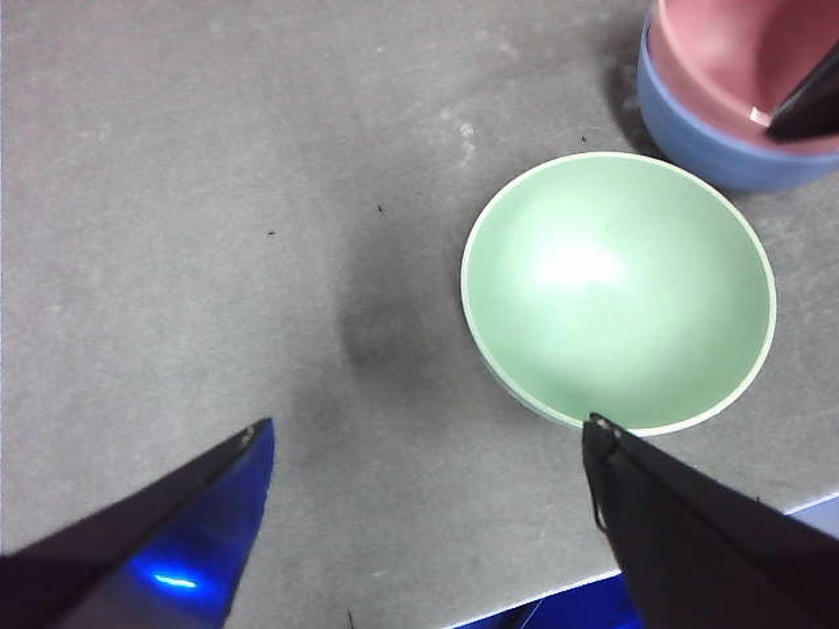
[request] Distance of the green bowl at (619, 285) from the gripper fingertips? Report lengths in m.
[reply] 0.254 m
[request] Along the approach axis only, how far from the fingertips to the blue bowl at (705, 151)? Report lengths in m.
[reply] 0.220 m
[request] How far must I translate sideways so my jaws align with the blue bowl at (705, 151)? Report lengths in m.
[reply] right: 0.150 m
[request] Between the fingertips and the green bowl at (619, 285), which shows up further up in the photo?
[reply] the green bowl at (619, 285)
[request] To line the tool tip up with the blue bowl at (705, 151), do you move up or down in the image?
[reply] up
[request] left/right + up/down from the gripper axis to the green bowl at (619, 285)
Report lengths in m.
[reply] right: 0.113 m / down: 0.036 m
